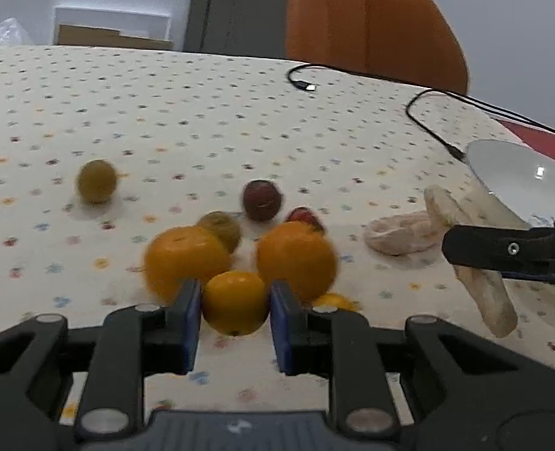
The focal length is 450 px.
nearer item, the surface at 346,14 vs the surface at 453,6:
surface at 346,14
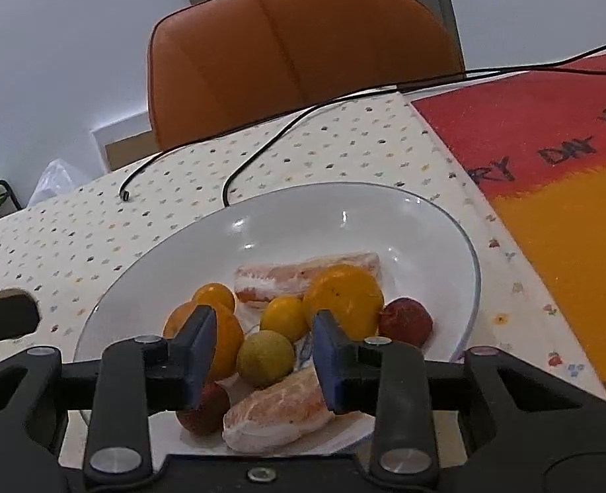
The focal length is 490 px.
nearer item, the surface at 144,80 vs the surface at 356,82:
surface at 356,82
